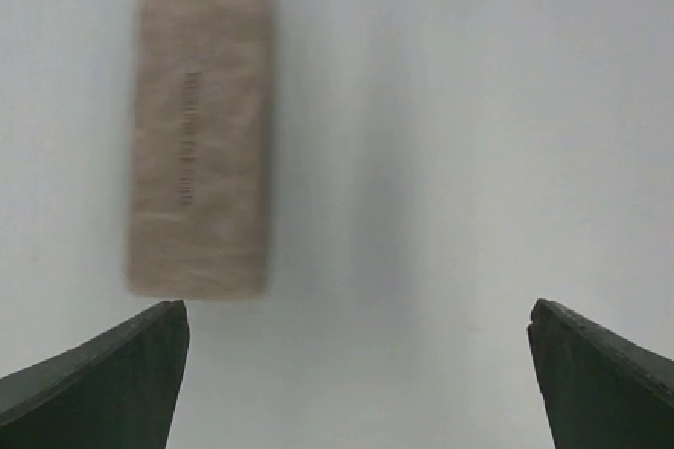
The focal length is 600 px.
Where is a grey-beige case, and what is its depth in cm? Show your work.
Pixel: (200, 137)
Opposite edges: (131, 136), (272, 141)
Size in the image = √((272 − 131)² + (141 − 136)²) = 141 px
Actual size ≈ 7.1 cm
Distance = focal length × actual size ÷ size in the image = 600 × 7.1 ÷ 141 = 30.2 cm
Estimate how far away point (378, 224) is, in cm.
32.1
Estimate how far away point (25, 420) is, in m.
0.080
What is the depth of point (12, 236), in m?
0.341
